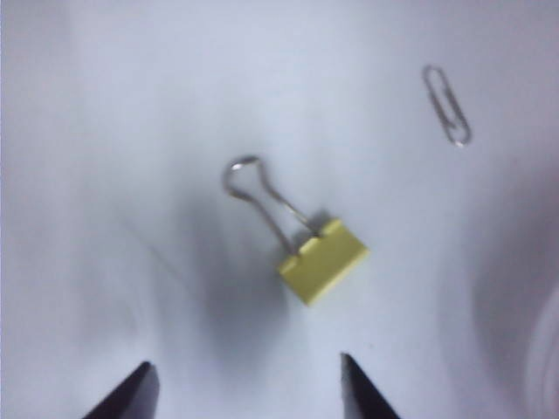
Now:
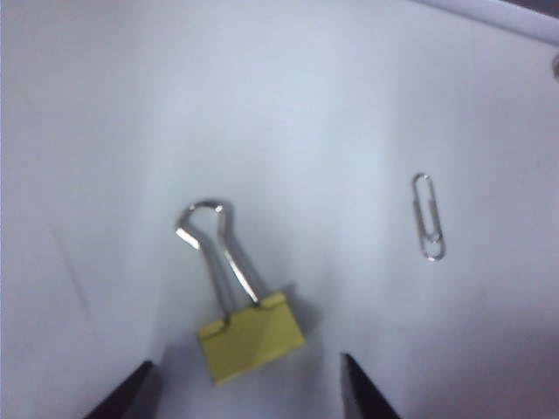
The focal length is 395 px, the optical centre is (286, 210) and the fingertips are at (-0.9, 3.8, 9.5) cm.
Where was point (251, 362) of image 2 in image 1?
[332, 280]
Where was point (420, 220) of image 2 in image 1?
[440, 110]
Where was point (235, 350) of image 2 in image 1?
[314, 276]
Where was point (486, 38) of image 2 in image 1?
out of view
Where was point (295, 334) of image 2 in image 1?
[360, 248]
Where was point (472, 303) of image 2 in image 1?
[507, 173]
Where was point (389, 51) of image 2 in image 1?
out of view
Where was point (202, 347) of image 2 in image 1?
[286, 281]
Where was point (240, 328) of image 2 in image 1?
[311, 257]
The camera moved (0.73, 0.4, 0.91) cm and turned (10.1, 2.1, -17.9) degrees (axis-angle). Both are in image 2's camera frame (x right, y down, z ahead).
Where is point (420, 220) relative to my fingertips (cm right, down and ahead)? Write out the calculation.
Same point in image 1: (440, 110)
Lens distortion: small
Corrected for the turn = (440, 110) rotated by (-10.1, -2.1, 17.9) degrees = (433, 229)
Shift in x = 433 - 420 = 13 px
Pixels from centre = 433 - 286 = 147 px
Depth = (focal length · move right - pixels from centre · move ahead) / shift = (395 · 0.73 - 147 · 0.91) / 13 = (288.35 - 133.77) / 13 = 154.58 / 13 = 11.9 cm
Right of the camera = (x - centre x) · depth / focal length = (420 - 286) · 11.9 / 395 = 4.0 cm
Down from the camera = (y - centre y) · depth / focal length = (220 - 210) · 11.9 / 395 = 0.3 cm
From the fingertips = (right, down, depth) - fingertips = (4.0, 0.3, 11.9) - (-0.9, 3.8, 9.5) = (4.9, -3.5, 2.4) cm
Would the fingertips close on that exact spot? no
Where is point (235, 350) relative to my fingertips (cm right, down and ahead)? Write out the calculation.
Same point in image 1: (314, 276)
Lens distortion: small
Corrected for the turn = (314, 276) rotated by (-10.1, -2.1, 17.9) degrees = (267, 353)
Shift in x = 267 - 235 = 32 px
Pixels from centre = 267 - 286 = -19 px
Depth = (focal length · move right - pixels from centre · move ahead) / shift = (395 · 0.73 - (-19) · 0.91) / 32 = (288.35 - (-17.29)) / 32 = 305.64 / 32 = 9.6 cm
Right of the camera = (x - centre x) · depth / focal length = (235 - 286) · 9.6 / 395 = -1.2 cm
Down from the camera = (y - centre y) · depth / focal length = (350 - 210) · 9.6 / 395 = 3.4 cm
From the fingertips = (right, down, depth) - fingertips = (-1.2, 3.4, 9.6) - (-0.9, 3.8, 9.5) = (-0.3, -0.4, 0.1) cm
Would the fingertips close on that exact spot? yes
